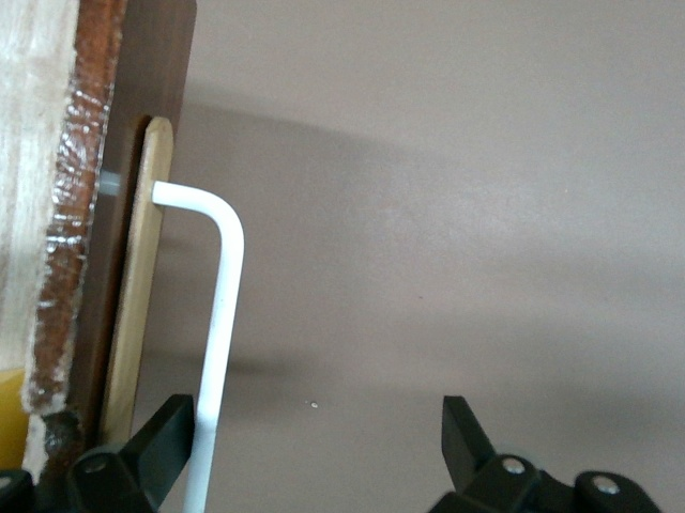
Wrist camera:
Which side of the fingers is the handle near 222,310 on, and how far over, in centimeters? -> Left 2.8 cm.
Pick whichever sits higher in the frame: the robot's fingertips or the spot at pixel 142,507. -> The robot's fingertips.
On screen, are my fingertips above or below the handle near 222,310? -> Below.
